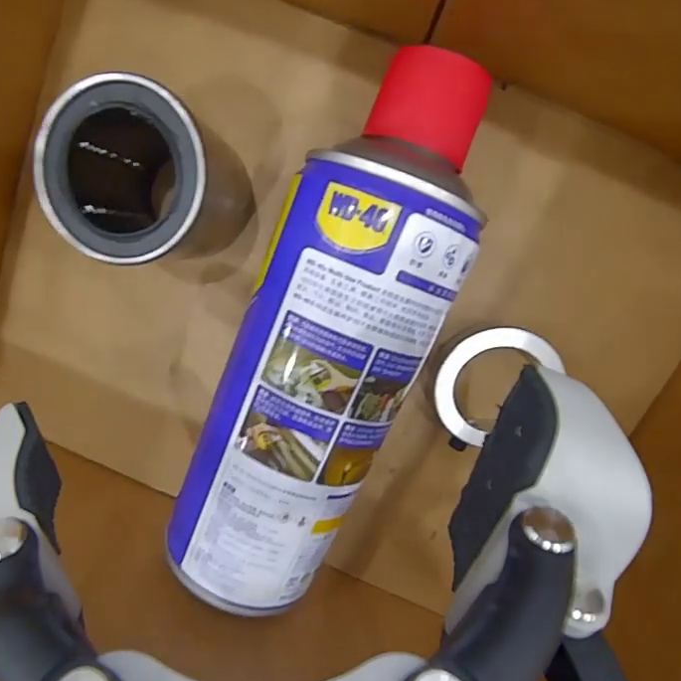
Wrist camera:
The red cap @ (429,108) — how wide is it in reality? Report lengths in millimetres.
31mm
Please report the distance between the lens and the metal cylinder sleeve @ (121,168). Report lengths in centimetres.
15.5cm
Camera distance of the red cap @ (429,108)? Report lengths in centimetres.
13.6cm
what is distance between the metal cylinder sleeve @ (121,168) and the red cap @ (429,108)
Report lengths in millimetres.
99mm
